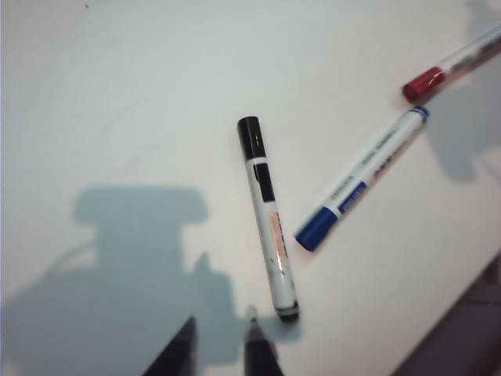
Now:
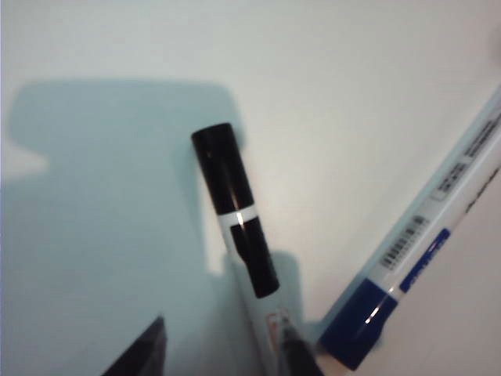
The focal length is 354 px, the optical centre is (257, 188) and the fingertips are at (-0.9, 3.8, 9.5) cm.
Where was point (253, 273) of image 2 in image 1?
[262, 190]
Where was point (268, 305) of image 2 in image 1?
[269, 207]
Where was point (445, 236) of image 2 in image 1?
[363, 186]
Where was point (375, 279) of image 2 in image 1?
[326, 205]
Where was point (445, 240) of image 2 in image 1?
[363, 188]
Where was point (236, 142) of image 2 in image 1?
[259, 126]
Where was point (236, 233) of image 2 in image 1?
[256, 168]
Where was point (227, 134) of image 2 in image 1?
[256, 121]
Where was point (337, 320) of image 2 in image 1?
[305, 226]
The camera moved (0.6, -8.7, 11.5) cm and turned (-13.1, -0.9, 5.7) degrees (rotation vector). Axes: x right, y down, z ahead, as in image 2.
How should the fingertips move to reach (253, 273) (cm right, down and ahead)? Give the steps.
Same point in image 1: (262, 190)
Lens distortion: small
Corrected for the turn = (262, 190) rotated by (13.1, 0.9, -5.7) degrees = (264, 107)
Parallax in y = 107 - 273 = -166 px
Pixels from centre = 107 - 188 = -81 px
Depth = (focal length * move down - pixels from centre * move ahead) / parallax = (354 * (-8.7) - (-81) * 11.5) / (-166) = (-3079.8 - (-931.5)) / (-166) = -2148.3 / (-166) = 12.9 cm
Right of the camera = (x - centre x) * depth / focal length = (253 - 257) * 12.9 / 354 = -0.1 cm
Down from the camera = (y - centre y) * depth / focal length = (273 - 188) * 12.9 / 354 = 3.1 cm
Offset = (right, down, depth) - fingertips = (-0.1, 3.1, 12.9) - (-0.9, 3.8, 9.5) = (0.8, -0.7, 3.4) cm
Between the fingers? no
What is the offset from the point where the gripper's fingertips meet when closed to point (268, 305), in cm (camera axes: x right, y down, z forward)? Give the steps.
Same point in image 1: (269, 207)
Lens distortion: small
Corrected for the turn = (269, 207) rotated by (13.1, 0.9, -5.7) degrees = (273, 124)
Parallax in y = 124 - 305 = -181 px
Pixels from centre = 124 - 188 = -64 px
Depth = (focal length * move down - pixels from centre * move ahead) / parallax = (354 * (-8.7) - (-64) * 11.5) / (-181) = (-3079.8 - (-736)) / (-181) = -2343.8 / (-181) = 12.9 cm
Right of the camera = (x - centre x) * depth / focal length = (268 - 257) * 12.9 / 354 = 0.4 cm
Down from the camera = (y - centre y) * depth / focal length = (305 - 188) * 12.9 / 354 = 4.3 cm
Offset = (right, down, depth) - fingertips = (0.4, 4.3, 12.9) - (-0.9, 3.8, 9.5) = (1.3, 0.5, 3.4) cm
Between the fingers? no
